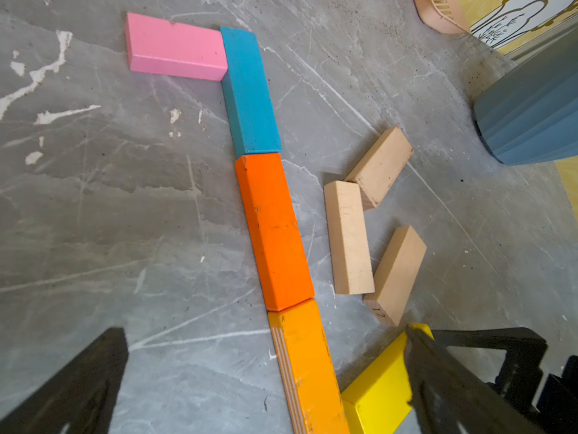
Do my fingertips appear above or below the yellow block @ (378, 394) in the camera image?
Above
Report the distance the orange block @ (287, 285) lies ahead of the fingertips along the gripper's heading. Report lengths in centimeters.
6.3 cm
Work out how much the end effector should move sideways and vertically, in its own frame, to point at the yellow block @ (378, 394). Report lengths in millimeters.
Right 73 mm / down 101 mm
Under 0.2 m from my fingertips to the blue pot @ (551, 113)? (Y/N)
N
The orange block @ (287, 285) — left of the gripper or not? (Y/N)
N
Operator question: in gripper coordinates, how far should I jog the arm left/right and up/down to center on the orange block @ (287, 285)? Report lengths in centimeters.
Right 1.6 cm / down 3.9 cm
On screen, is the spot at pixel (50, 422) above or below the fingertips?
Below
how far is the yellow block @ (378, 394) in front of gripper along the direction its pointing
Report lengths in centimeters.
4.0 cm
